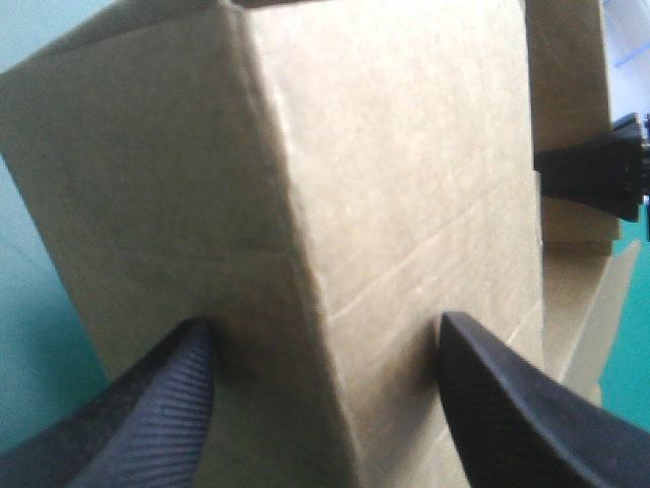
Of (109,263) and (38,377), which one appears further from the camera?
(38,377)

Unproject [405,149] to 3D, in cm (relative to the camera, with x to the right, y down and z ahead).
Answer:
(2.0, -1.6, 11.6)

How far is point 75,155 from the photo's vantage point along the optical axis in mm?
127

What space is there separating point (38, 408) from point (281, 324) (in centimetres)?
23.9

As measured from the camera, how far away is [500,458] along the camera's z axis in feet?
0.280

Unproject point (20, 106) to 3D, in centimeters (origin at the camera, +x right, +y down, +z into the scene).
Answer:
(-8.1, -3.0, 13.6)

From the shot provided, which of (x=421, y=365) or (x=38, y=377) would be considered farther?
(x=38, y=377)

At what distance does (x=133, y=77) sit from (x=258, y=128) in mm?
33

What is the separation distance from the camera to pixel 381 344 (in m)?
0.110

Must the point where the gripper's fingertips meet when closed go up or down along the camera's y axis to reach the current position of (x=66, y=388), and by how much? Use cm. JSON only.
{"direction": "down", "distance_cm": 6.3}

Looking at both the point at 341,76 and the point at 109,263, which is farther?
the point at 109,263

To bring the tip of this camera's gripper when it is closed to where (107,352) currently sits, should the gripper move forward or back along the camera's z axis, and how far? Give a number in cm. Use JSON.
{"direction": "forward", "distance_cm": 5.0}

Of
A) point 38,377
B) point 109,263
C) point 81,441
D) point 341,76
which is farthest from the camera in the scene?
point 38,377

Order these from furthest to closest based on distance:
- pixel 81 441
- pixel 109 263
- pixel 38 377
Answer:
pixel 38 377
pixel 109 263
pixel 81 441

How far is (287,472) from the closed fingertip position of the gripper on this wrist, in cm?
3.1

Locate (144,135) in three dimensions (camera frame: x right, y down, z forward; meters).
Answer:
(-0.036, -0.017, 0.104)

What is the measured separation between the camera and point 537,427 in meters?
0.071

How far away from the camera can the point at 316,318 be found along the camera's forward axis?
94mm

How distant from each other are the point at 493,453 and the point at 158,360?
0.205ft

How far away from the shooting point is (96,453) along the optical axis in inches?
2.64

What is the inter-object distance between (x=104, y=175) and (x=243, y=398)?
2.48 inches

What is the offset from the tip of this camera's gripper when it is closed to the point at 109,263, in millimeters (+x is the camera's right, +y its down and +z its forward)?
(-60, -19, 20)

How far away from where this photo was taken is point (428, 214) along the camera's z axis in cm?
12.6

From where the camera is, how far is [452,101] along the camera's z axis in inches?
5.32

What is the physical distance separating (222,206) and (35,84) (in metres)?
0.068

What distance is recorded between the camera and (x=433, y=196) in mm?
128

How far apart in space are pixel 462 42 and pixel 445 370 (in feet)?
0.287
